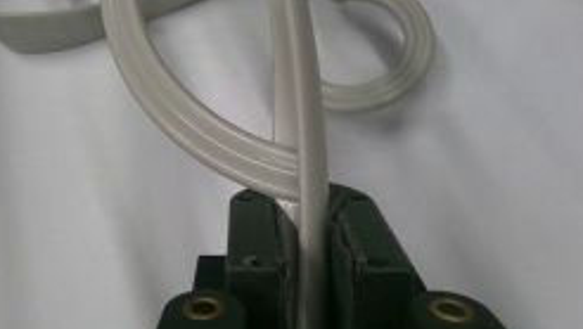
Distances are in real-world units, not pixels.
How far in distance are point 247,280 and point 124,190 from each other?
0.153 m

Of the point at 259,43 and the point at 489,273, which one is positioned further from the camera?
the point at 259,43

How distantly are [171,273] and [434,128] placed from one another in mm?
119

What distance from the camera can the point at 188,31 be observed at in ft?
0.800

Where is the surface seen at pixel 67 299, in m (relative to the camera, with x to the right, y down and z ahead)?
(-0.089, 0.053, 0.194)

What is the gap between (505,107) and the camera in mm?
215

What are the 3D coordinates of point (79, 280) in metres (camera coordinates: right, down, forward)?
(-0.085, 0.046, 0.197)

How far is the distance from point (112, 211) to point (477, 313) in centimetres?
17.1

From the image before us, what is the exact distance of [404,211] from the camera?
0.655 feet

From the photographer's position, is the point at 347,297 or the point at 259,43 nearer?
the point at 347,297

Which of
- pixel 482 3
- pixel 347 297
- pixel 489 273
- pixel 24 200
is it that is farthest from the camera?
pixel 482 3

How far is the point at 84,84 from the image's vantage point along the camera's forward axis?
0.775 ft

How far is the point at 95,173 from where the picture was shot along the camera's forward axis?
21.7 centimetres

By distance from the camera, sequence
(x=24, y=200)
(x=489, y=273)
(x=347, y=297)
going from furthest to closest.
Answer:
(x=24, y=200), (x=489, y=273), (x=347, y=297)

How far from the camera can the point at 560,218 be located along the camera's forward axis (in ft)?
0.638

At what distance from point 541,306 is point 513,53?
0.104 meters

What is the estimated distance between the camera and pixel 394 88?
0.674 feet

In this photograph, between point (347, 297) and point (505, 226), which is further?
point (505, 226)

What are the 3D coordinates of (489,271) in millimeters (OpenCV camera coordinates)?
(70, 38, 188)

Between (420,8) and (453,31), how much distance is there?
21mm

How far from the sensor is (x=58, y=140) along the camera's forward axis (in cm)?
22.5

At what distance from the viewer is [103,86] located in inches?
9.25

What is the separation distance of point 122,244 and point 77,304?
0.029 meters
